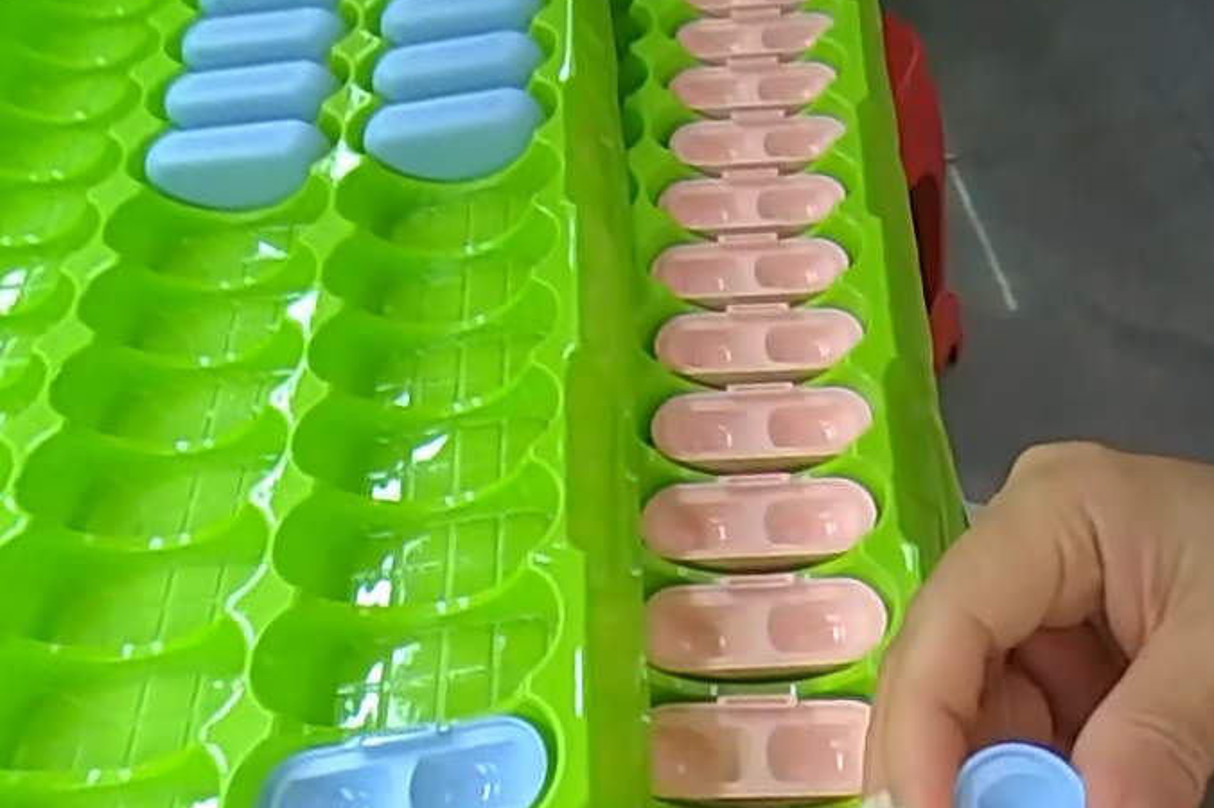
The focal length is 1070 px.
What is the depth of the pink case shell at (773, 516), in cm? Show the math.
Edges: (641, 528), (876, 518)
Actual size ≈ 6.7 cm
Size in pixels = √((876 - 641)² + (528 - 518)²) = 235 px
Distance = focal length · actual size / size in pixels = 1070 · 6.7 / 235 = 30.5 cm
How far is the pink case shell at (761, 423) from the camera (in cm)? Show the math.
Edges: (651, 433), (872, 421)
Actual size ≈ 6.7 cm
Size in pixels = √((872 - 651)² + (433 - 421)²) = 221 px
Distance = focal length · actual size / size in pixels = 1070 · 6.7 / 221 = 32.4 cm
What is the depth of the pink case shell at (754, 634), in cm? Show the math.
Edges: (646, 631), (888, 621)
Actual size ≈ 6.5 cm
Size in pixels = √((888 - 646)² + (631 - 621)²) = 242 px
Distance = focal length · actual size / size in pixels = 1070 · 6.5 / 242 = 28.7 cm
